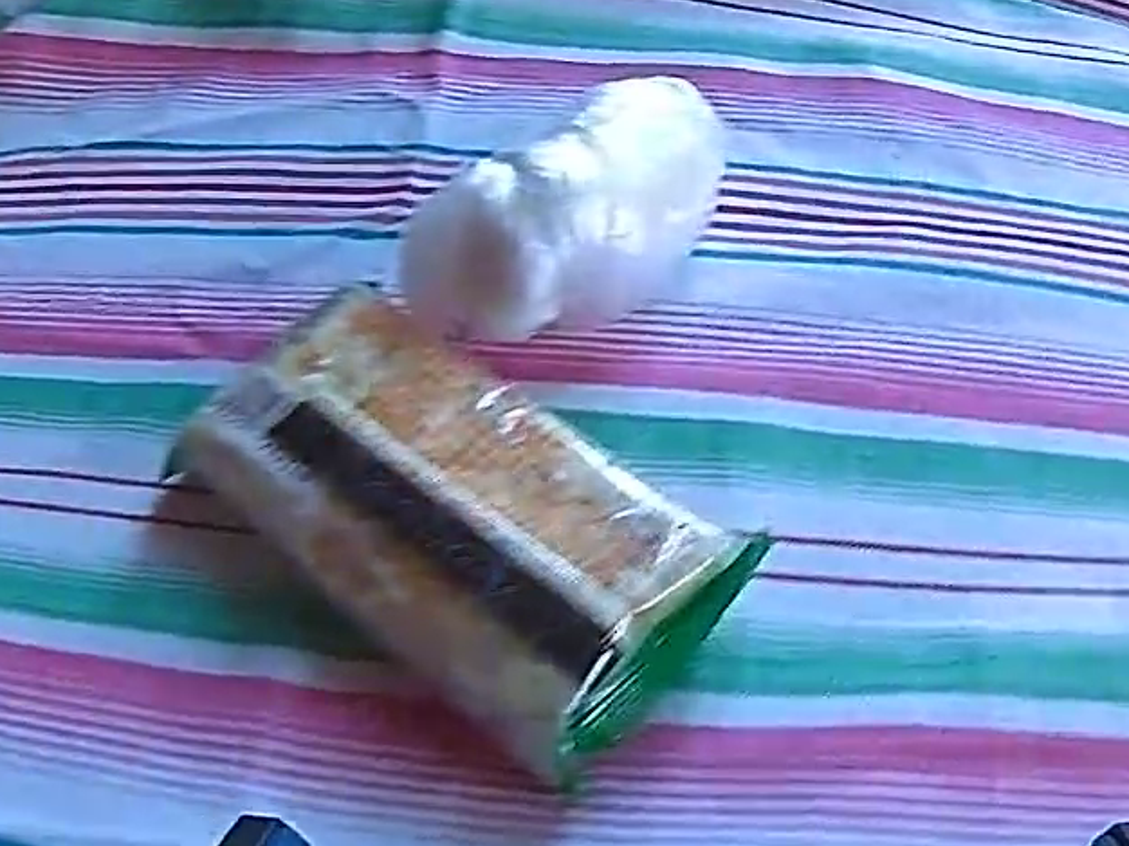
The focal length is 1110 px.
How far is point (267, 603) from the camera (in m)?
0.194
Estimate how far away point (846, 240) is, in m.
0.248
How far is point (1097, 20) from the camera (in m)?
0.309
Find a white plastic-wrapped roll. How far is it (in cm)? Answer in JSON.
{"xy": [574, 226], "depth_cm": 20.4}
